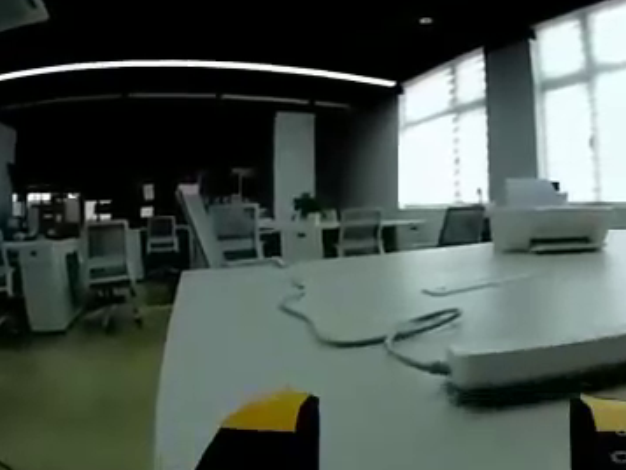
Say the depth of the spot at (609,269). Around 650 mm.
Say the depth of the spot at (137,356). Around 2284 mm.
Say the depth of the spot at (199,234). Around 1290 mm.
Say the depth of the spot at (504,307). Around 496 mm.
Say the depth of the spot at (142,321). Around 3088 mm.
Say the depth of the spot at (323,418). Around 258 mm.
